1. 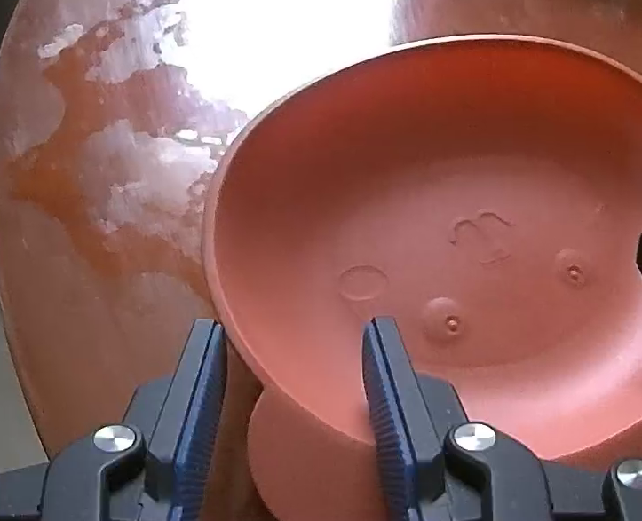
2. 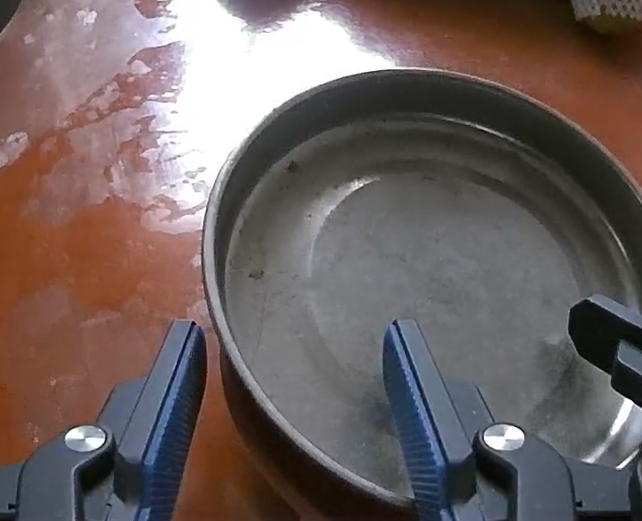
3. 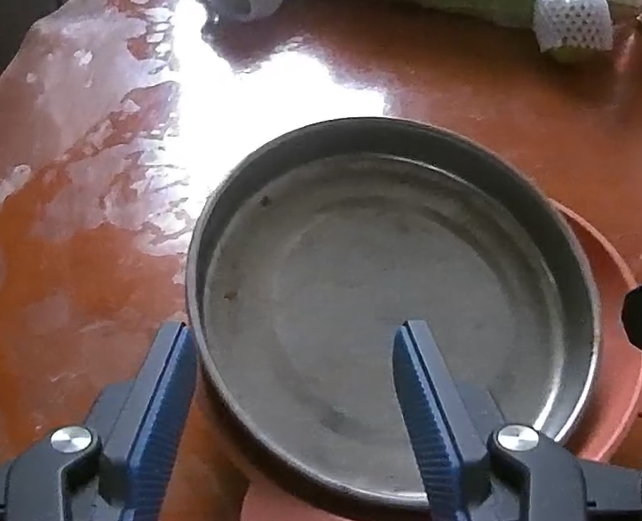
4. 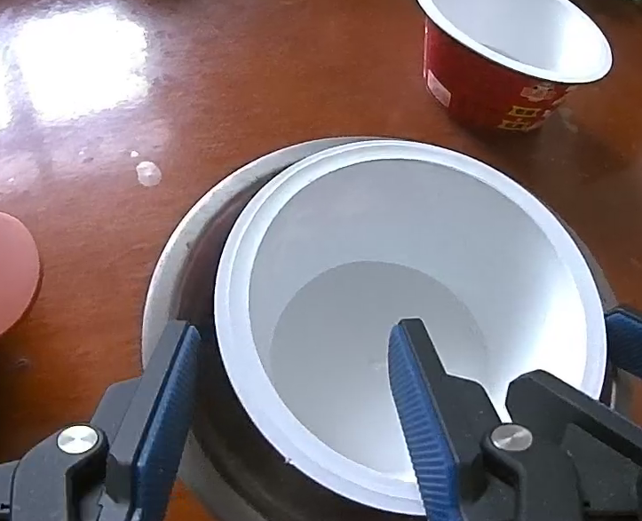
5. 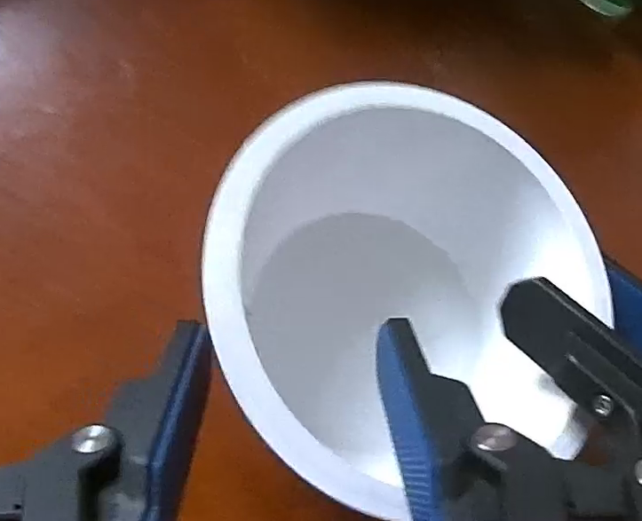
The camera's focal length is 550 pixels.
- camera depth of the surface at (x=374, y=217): 17.6 cm
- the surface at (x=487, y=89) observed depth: 23.2 cm
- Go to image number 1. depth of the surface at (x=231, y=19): 27.1 cm
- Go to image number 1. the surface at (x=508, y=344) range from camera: 15.4 cm
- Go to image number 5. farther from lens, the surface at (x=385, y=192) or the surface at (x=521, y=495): the surface at (x=385, y=192)
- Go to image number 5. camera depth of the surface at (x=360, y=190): 16.7 cm
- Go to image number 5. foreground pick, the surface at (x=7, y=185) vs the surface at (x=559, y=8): the surface at (x=7, y=185)
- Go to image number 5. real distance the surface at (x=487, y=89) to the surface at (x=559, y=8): 11.3 cm
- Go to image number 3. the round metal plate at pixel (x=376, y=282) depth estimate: 18.9 cm
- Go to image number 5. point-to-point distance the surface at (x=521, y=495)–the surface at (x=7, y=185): 16.4 cm
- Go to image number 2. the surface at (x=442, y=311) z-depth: 14.8 cm
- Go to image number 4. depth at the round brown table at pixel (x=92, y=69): 25.3 cm
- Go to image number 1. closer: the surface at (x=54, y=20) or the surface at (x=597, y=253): the surface at (x=597, y=253)
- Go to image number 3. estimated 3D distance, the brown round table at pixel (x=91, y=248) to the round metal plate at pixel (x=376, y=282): 12.6 cm
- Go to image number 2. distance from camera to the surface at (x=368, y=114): 17.0 cm
